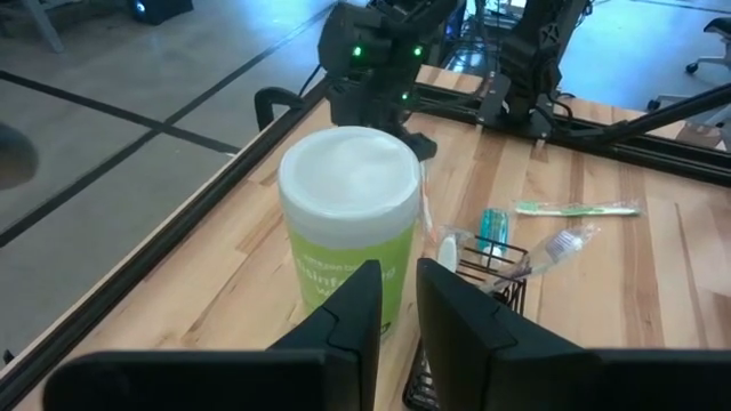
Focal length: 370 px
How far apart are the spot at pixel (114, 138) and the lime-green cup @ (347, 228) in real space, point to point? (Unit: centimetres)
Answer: 237.1 cm
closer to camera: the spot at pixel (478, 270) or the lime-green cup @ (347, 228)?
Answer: The lime-green cup @ (347, 228)
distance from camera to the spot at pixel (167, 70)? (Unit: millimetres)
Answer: 2652 mm
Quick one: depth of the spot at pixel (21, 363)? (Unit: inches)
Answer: 14.1 in
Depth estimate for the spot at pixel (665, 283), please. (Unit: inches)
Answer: 17.9 in
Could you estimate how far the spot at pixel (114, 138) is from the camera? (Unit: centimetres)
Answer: 208.8 cm
